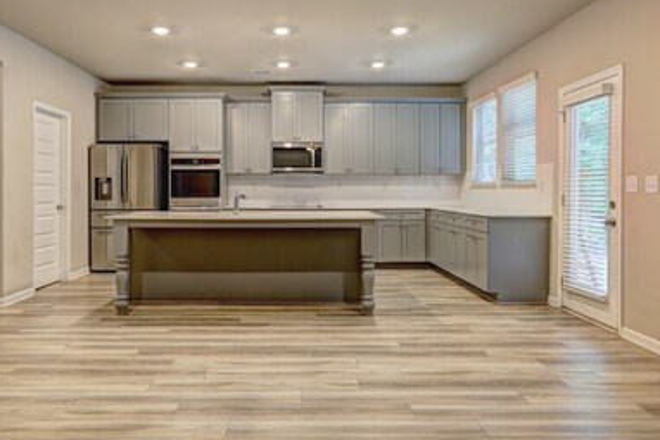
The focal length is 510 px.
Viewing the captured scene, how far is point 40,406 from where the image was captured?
2791mm

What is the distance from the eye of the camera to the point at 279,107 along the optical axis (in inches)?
298

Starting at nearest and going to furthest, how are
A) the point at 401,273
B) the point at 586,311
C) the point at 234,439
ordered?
the point at 234,439, the point at 586,311, the point at 401,273

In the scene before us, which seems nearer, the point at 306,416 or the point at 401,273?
the point at 306,416

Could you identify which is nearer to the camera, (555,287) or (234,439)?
(234,439)

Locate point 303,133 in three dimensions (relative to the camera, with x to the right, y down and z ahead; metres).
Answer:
(-0.42, -1.32, 7.62)

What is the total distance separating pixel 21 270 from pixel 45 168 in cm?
131

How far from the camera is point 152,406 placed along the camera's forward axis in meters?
2.83

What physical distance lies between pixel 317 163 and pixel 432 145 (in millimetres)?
1801

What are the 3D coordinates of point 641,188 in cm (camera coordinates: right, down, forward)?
(235, -25, 401)

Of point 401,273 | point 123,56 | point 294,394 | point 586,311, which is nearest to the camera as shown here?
point 294,394

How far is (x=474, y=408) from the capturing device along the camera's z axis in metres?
2.90

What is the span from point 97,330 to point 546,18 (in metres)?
5.01

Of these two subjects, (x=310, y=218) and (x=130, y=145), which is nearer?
(x=310, y=218)

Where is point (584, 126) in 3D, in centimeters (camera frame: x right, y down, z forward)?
(234, -88, 482)

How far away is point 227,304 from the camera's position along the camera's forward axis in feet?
17.2

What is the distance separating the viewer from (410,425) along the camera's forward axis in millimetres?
2672

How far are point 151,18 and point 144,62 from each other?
189 cm

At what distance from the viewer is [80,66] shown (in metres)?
6.56

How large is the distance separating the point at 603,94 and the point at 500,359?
95.8 inches

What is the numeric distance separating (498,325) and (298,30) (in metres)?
3.40

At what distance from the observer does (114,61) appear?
628 centimetres

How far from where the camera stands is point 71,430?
2.53 metres
